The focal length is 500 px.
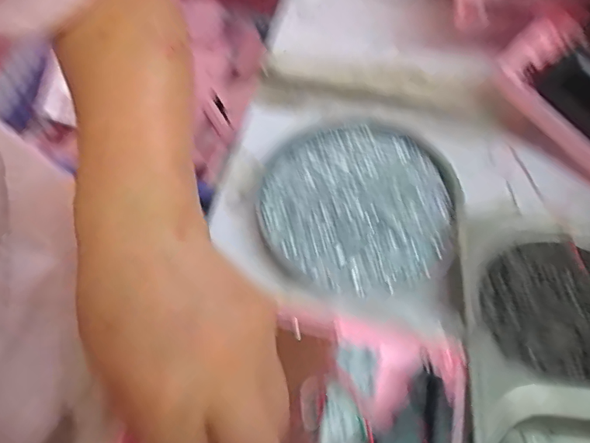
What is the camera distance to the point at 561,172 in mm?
371

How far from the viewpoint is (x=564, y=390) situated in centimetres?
26.2

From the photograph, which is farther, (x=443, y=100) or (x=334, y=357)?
(x=443, y=100)

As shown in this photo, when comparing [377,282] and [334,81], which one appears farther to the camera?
[334,81]

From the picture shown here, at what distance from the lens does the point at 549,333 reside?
276 millimetres

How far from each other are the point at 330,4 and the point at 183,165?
27.9 cm

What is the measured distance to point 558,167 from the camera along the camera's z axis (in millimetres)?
373

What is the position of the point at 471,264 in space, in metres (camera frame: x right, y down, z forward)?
(0.108, 0.026, 0.305)

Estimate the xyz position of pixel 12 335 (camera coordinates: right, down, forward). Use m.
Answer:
(-0.164, 0.066, 0.299)

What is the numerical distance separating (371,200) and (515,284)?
4.10 inches

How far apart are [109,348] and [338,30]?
1.150 ft

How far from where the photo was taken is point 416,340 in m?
0.277

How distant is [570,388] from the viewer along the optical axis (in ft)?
0.861

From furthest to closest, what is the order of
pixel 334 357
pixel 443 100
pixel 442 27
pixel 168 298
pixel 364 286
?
pixel 442 27 > pixel 443 100 > pixel 364 286 > pixel 334 357 > pixel 168 298

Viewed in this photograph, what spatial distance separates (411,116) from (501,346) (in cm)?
19.8

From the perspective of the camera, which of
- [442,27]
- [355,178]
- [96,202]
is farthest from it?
[442,27]

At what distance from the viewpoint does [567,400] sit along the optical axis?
10.24 inches

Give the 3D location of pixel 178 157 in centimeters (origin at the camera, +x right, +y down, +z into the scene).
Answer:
(-6.0, -3.3, 26.4)

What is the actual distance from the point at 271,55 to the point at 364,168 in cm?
14.2

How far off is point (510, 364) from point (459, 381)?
31mm

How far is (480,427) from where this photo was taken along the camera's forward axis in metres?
0.253

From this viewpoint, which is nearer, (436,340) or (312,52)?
(436,340)

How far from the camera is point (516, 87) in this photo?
0.362 meters
